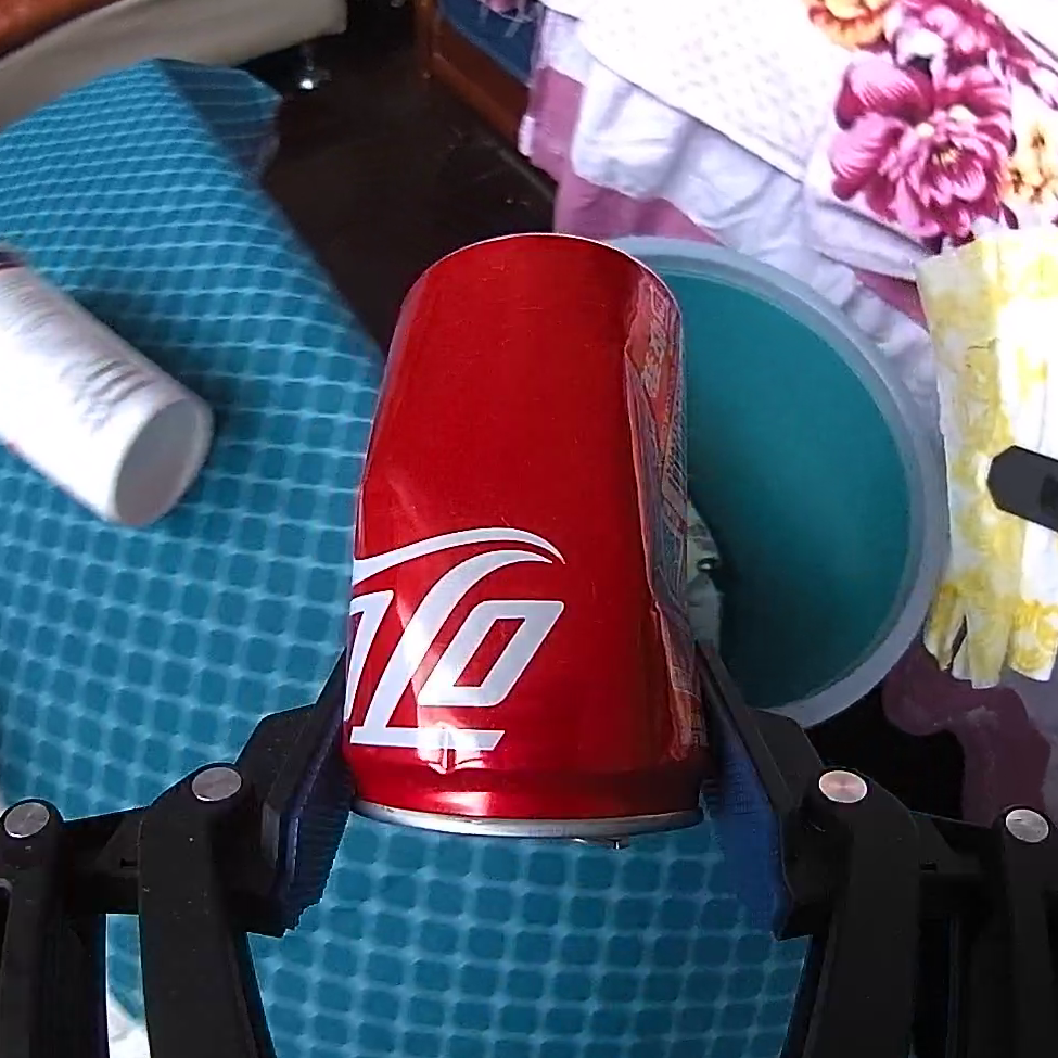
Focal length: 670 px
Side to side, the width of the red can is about 0.052 metres.
